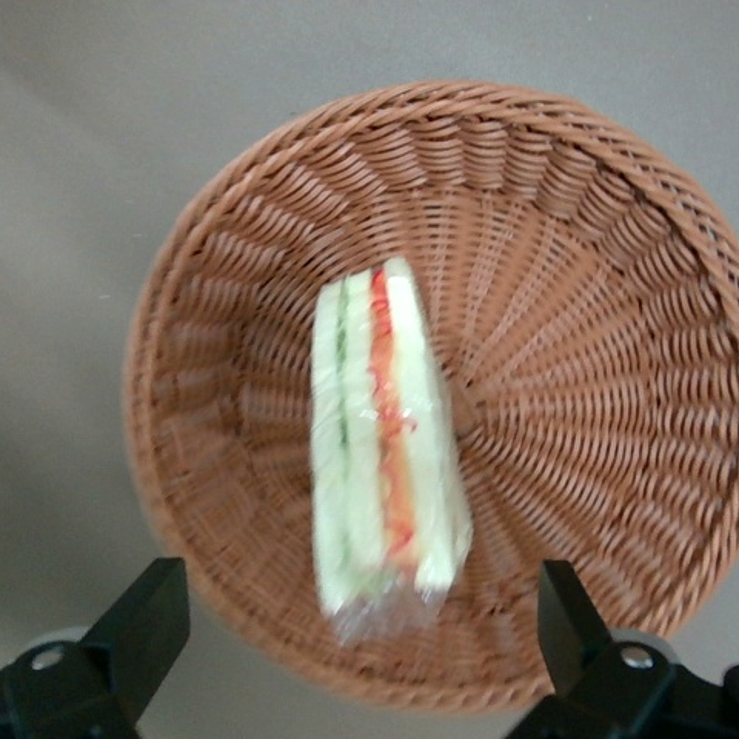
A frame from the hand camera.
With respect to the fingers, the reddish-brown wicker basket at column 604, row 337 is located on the right.
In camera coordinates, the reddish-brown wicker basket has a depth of 0.294 metres.
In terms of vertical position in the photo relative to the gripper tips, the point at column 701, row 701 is further down.
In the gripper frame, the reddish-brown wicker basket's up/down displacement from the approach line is 0.049 metres up.
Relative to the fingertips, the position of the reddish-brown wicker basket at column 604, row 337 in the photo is higher.
